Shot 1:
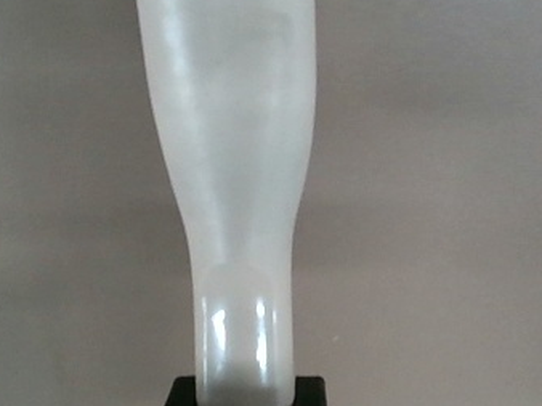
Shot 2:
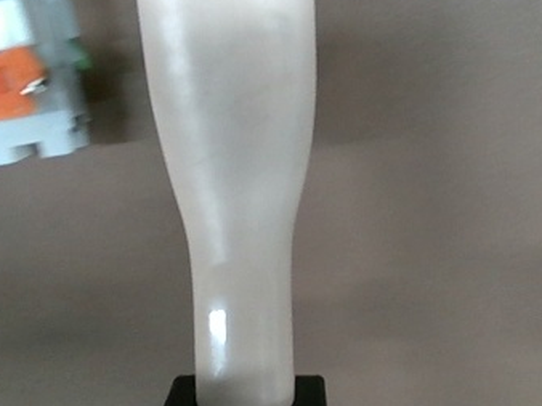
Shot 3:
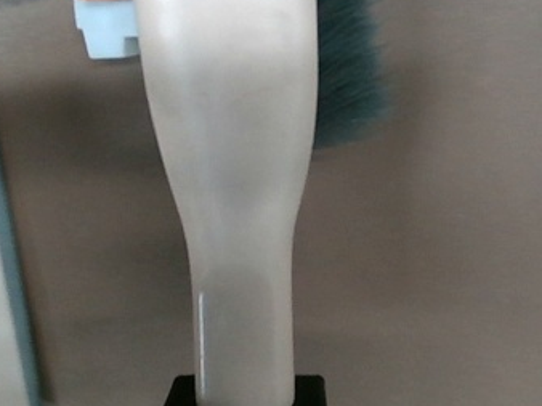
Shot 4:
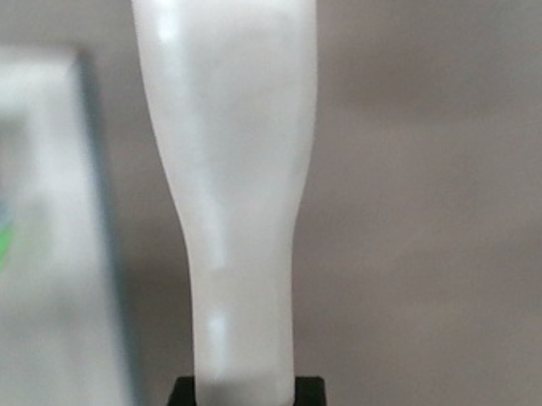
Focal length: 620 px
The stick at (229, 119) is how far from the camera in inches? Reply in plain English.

The stick at (229, 119) lies at roughly 5.3 inches from the camera.

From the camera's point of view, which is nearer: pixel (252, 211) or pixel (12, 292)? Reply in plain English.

Between pixel (252, 211) and pixel (12, 292), the one more in the foreground is pixel (252, 211).

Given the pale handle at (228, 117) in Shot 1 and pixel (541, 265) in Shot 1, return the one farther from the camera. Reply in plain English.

Between the pale handle at (228, 117) in Shot 1 and pixel (541, 265) in Shot 1, the more distant from the lens is pixel (541, 265) in Shot 1.

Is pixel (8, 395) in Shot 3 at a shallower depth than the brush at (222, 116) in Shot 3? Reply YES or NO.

NO

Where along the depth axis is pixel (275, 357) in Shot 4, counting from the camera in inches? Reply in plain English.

Measured from the camera, pixel (275, 357) in Shot 4 is 5.7 inches away.

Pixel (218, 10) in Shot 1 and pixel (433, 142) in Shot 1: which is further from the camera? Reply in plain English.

For pixel (218, 10) in Shot 1 versus pixel (433, 142) in Shot 1, the deeper object is pixel (433, 142) in Shot 1.

